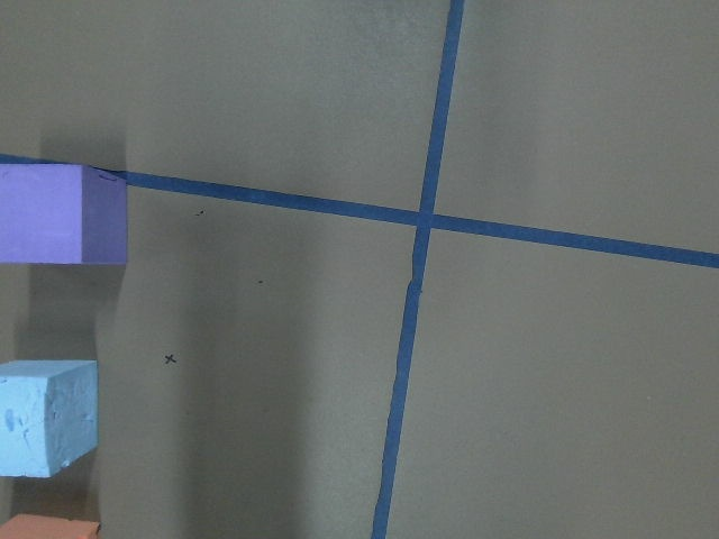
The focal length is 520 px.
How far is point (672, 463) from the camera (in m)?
0.371
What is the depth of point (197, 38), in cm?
36.7
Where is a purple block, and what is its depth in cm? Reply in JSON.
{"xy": [63, 212], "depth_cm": 30.9}
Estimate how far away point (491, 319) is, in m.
0.370
